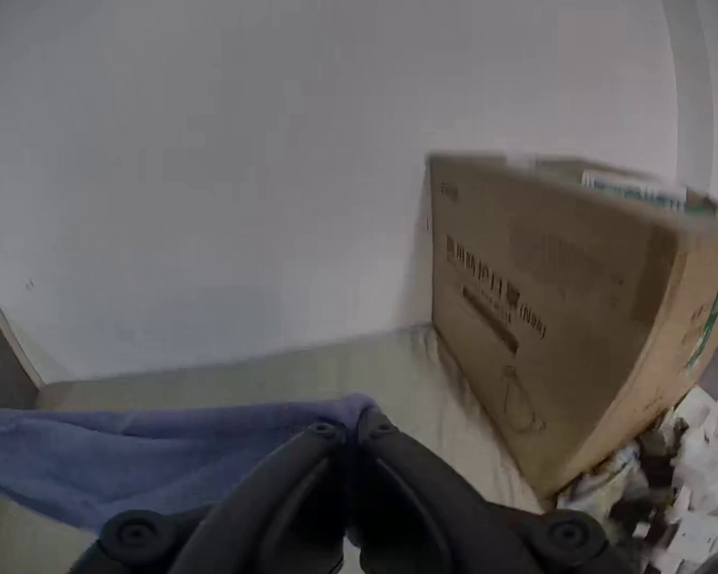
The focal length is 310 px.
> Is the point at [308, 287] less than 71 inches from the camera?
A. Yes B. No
A
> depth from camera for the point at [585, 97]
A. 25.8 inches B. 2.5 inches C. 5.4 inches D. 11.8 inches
A
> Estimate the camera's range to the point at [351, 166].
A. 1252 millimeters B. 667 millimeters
B
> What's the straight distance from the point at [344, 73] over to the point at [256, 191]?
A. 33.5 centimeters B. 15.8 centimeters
A
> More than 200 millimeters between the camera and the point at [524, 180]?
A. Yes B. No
A
